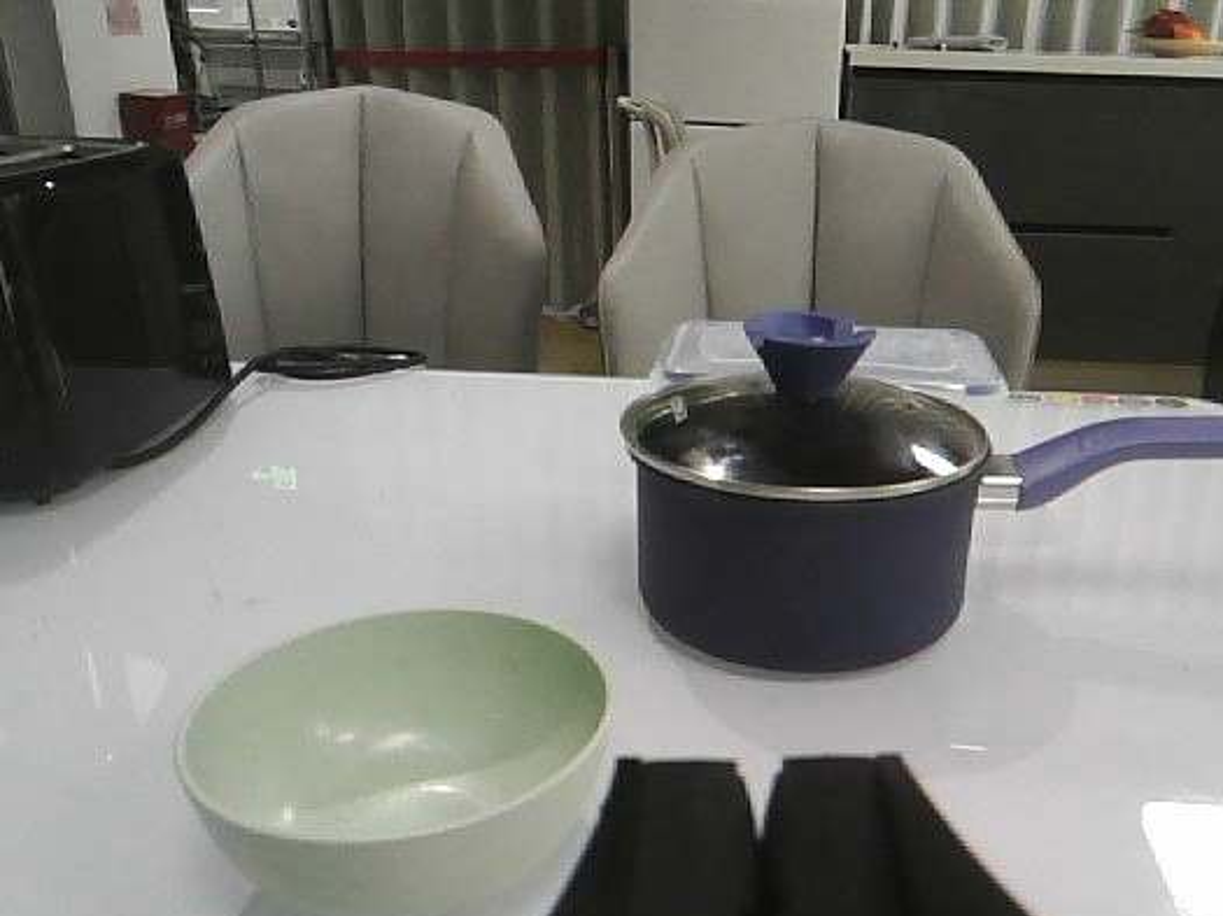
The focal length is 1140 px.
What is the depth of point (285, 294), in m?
1.494
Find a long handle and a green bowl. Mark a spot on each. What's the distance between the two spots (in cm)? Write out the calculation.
Long handle: pixel (1049, 467), depth ≈ 53.2 cm
Green bowl: pixel (390, 763), depth ≈ 43.8 cm
Offset in the image plane ≈ 30.1 cm
Depth offset = 53.2 - 43.8 = 9.4 cm
Distance = √(offset in the image plane² + depth offset²) = √(30.1² + 9.4²) = 31.5 cm
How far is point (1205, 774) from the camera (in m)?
0.450
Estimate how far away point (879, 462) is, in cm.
49.1
